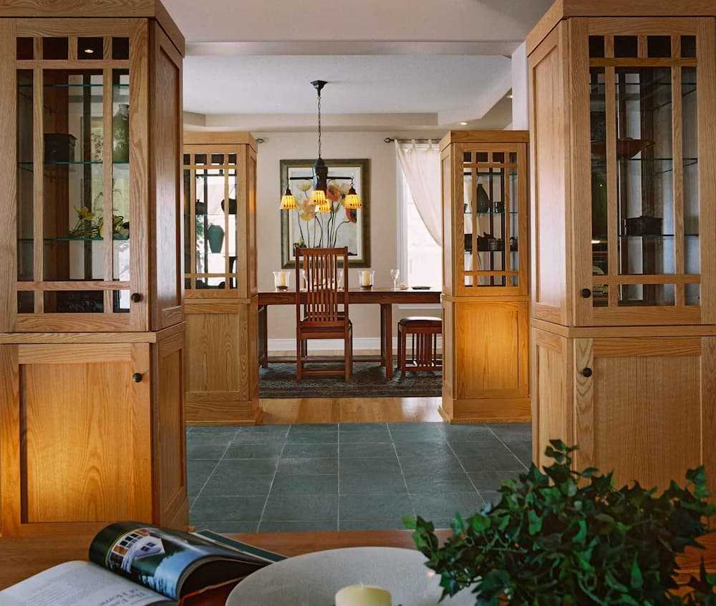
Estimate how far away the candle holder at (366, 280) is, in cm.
706.2
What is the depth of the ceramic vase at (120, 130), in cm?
233.4
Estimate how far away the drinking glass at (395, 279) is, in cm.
712.5
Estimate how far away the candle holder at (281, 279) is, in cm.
689.8
